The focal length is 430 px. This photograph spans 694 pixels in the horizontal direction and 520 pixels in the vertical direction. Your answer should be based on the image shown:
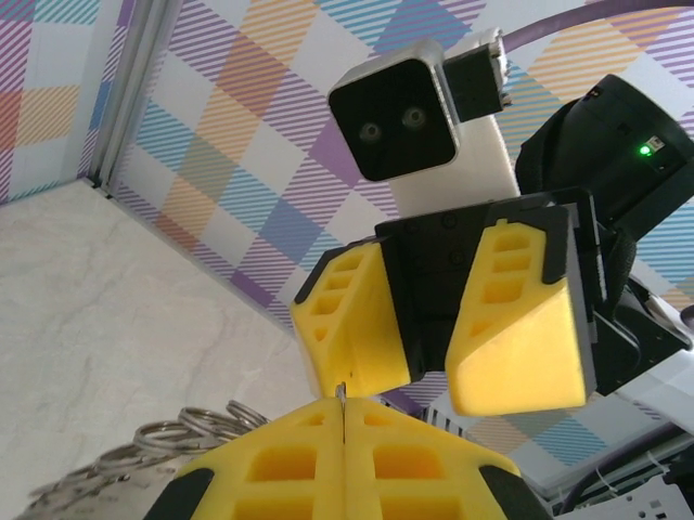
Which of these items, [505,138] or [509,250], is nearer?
[509,250]

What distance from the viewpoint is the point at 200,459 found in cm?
6.7

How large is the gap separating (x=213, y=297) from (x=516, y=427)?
0.581 meters

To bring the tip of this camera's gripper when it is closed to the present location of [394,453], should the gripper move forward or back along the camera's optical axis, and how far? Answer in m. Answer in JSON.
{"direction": "back", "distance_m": 0.021}

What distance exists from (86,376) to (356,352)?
0.481m

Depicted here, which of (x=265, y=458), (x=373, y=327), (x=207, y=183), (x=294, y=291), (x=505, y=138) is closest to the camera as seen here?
(x=265, y=458)

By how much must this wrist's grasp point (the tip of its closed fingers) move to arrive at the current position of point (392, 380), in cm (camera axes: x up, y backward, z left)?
(-0.8, -6.2, -1.8)

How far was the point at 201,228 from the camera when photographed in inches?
30.35

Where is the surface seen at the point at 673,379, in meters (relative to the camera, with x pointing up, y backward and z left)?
(-0.070, -0.248, -0.196)

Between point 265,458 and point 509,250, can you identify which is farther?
point 509,250

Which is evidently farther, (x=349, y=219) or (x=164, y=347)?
(x=349, y=219)

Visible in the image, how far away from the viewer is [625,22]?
0.473 m

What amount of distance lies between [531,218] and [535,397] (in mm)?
59

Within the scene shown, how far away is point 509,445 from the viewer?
2.576 ft

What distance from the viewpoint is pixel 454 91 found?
0.503 ft

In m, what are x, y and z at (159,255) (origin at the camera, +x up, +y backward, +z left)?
(0.010, -0.686, 0.292)

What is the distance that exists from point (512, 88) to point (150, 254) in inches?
22.75

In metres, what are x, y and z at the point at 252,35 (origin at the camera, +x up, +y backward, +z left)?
(0.320, -0.596, 0.125)

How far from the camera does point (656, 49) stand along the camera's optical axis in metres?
0.475

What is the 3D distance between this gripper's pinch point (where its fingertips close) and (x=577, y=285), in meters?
0.070

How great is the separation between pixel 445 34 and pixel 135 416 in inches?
23.48

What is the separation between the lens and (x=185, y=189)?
0.743 m

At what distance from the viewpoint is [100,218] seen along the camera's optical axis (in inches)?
26.44

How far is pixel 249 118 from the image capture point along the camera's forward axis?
65.3 cm

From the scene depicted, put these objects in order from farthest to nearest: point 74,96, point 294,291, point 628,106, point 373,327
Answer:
point 294,291 → point 74,96 → point 628,106 → point 373,327

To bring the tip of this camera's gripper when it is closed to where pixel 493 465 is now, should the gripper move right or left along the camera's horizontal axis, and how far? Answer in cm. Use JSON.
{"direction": "right", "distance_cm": 2.2}

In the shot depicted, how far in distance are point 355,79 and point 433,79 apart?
28mm
